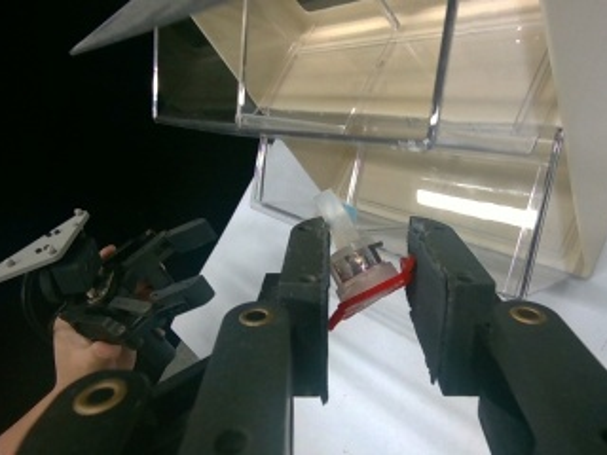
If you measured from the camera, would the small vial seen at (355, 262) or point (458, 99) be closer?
small vial seen at (355, 262)

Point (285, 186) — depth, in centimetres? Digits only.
40.9

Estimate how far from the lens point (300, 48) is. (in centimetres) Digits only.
36.4

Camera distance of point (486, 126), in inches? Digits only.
8.0

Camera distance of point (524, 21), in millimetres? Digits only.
210

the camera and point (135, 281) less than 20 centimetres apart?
No.

